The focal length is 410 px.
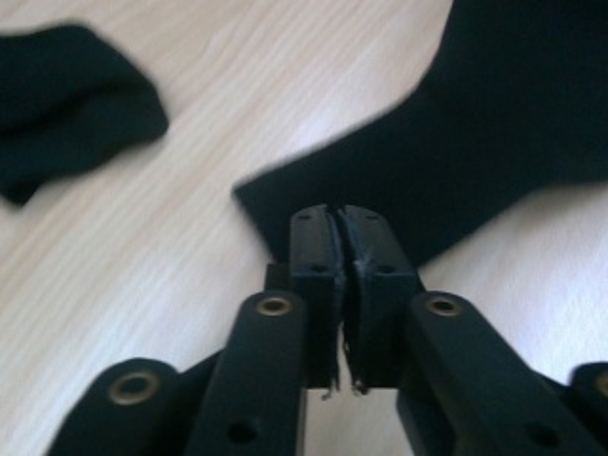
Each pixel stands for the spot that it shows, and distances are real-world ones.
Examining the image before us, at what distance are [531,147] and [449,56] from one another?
0.060 m

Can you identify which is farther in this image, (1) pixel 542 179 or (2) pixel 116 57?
(2) pixel 116 57

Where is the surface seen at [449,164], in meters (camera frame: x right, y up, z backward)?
(0.060, 0.026, -0.172)

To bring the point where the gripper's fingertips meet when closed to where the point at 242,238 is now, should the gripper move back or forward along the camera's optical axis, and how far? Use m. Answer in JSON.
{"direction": "forward", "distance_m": 0.055}

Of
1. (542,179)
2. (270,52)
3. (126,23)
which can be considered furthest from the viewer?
(126,23)

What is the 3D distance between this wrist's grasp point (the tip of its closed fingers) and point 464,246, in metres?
0.068

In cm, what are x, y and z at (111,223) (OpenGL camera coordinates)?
(-8.4, 0.2, -17.9)

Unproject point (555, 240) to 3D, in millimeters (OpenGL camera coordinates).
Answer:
(94, -5, -154)

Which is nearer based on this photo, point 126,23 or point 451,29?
point 451,29

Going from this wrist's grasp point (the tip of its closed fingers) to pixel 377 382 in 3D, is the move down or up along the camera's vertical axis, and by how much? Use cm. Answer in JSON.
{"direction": "down", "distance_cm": 2.3}

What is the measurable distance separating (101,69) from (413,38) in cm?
15.1

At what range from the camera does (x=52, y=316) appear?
0.532 ft

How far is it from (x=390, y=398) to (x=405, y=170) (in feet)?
0.293

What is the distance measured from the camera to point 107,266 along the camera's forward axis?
16.9 centimetres

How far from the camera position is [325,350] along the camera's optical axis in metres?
0.079

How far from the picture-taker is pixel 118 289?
164mm

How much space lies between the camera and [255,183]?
0.176m

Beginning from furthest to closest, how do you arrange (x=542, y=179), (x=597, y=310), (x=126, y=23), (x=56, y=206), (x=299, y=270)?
(x=126, y=23), (x=56, y=206), (x=542, y=179), (x=597, y=310), (x=299, y=270)

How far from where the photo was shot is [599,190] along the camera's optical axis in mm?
161

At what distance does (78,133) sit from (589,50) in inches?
9.37

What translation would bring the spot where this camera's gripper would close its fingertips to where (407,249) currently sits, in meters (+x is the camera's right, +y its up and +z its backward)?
(0.031, -0.001, -0.042)

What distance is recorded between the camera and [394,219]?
0.536 ft

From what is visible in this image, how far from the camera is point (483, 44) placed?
0.642ft

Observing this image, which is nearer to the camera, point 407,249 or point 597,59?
point 407,249

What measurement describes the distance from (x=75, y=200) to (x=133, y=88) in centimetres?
5.8

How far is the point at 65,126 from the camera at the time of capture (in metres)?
0.190

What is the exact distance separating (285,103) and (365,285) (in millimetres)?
140
